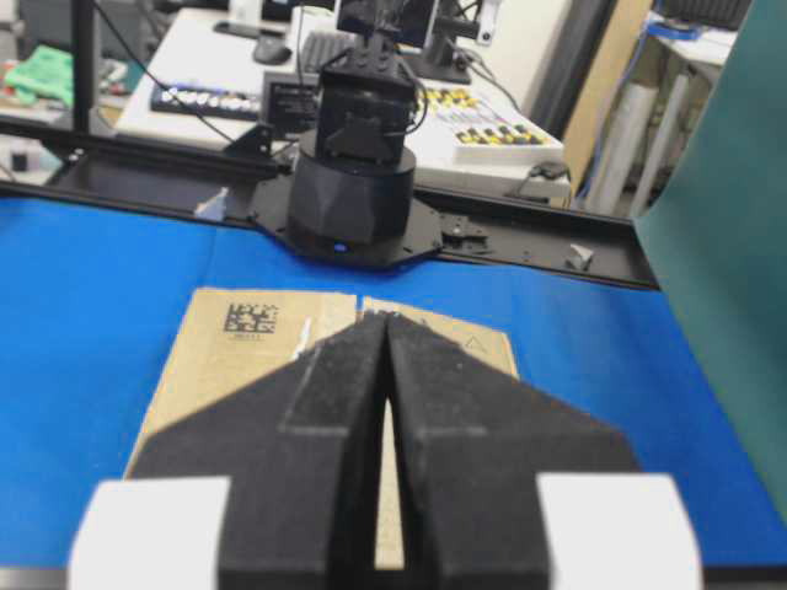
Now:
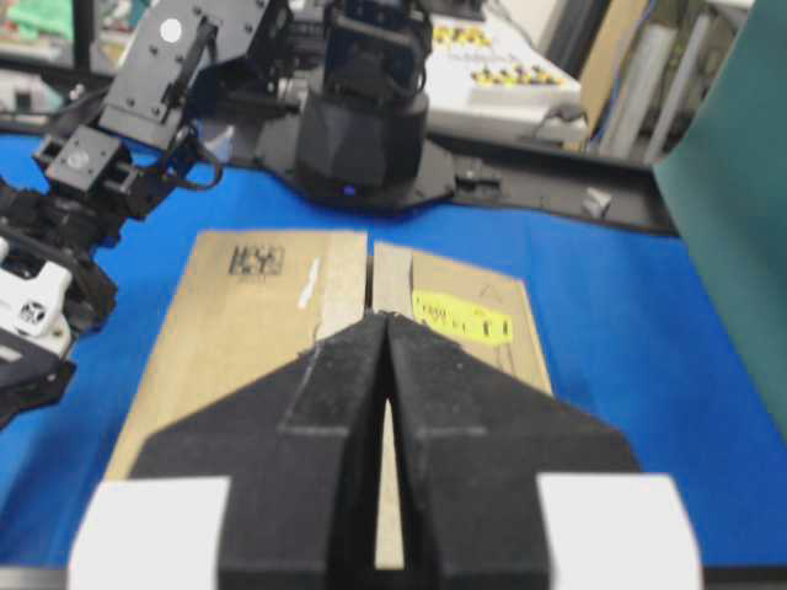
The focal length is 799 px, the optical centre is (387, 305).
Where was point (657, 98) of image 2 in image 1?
[640, 155]
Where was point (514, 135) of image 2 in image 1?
[500, 193]
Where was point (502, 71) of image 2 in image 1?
[487, 131]
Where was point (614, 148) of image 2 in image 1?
[598, 203]
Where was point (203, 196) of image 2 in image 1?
[198, 254]
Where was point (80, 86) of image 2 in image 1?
[80, 150]
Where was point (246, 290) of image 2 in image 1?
[241, 348]
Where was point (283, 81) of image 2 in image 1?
[275, 143]
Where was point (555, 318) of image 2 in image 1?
[539, 370]
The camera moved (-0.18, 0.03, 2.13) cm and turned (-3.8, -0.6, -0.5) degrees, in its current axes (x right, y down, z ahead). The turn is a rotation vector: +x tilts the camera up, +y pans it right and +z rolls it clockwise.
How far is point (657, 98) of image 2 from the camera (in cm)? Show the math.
In image 1: (640, 155)
Lens distortion: small
With the camera's turn undone = (640, 155) rotated by (3.8, 0.6, 0.5) degrees = (655, 101)
Shift in y = 101 - 98 = 3 px, too small to triangulate
Depth by eye ≈ 307.0 cm
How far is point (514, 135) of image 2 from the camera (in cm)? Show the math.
In image 1: (500, 193)
Lens distortion: small
With the camera's turn undone = (500, 193) rotated by (3.8, 0.6, 0.5) degrees = (511, 139)
Shift in y = 139 - 135 = 4 px, too small to triangulate
Depth by eye ≈ 124.1 cm
